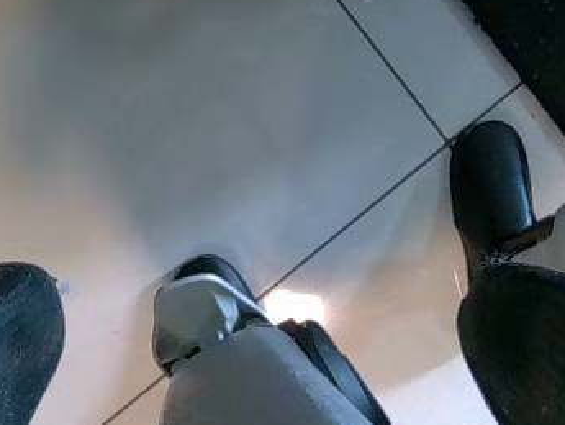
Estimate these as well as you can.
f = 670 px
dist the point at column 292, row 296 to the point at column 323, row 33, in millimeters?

~249 millimeters

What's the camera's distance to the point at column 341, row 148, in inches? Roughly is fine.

Around 25 inches.

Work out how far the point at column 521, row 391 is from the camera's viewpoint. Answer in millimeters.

Close to 91 millimeters.

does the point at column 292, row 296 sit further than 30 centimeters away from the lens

Yes

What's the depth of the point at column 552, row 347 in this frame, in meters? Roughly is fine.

Roughly 0.08 meters from the viewpoint.

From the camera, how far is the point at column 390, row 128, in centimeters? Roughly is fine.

65 centimeters or so.

